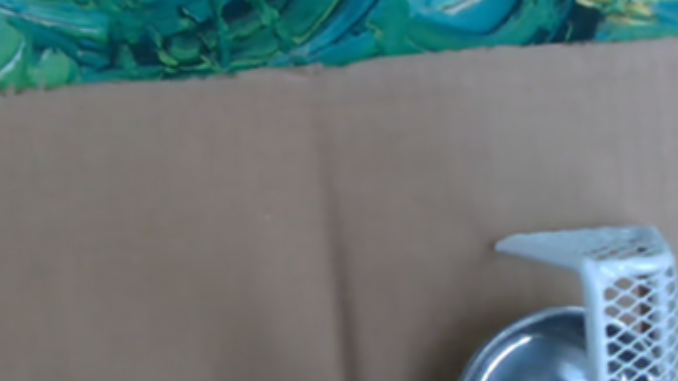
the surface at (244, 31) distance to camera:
0.282m
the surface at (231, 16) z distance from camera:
0.281m
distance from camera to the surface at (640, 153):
0.310m
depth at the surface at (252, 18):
0.282m
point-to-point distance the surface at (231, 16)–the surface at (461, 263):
0.113m
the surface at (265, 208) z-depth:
0.280m
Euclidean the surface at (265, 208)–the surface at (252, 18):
0.062m
